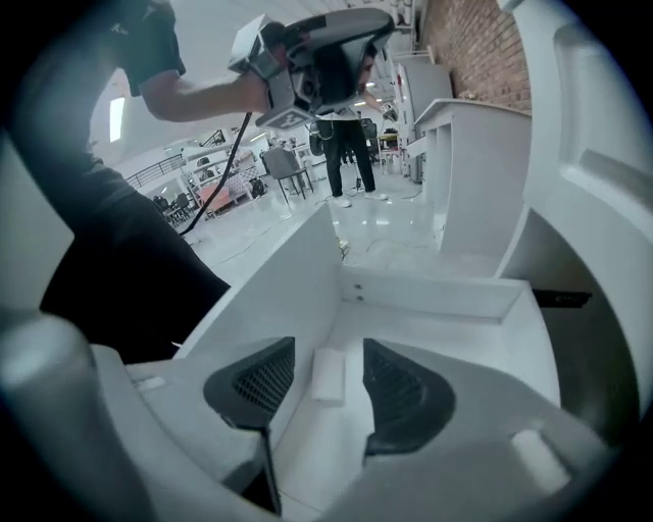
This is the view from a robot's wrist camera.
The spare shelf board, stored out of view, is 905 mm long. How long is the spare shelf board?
905 mm

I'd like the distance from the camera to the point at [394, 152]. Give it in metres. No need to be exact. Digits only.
2.4

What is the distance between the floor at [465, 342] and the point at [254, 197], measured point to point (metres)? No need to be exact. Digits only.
4.1

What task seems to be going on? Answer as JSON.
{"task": "reaching for or placing a small white block in a white drawer-like box"}

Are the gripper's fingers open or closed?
Open

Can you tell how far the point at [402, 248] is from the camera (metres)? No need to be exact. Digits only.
0.9

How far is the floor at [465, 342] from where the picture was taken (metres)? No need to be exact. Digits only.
0.2

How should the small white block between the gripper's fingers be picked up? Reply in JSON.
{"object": "small white block", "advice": "Centre the fingers on either side of it, close gently, then lift straight up without hitting the walls around it."}

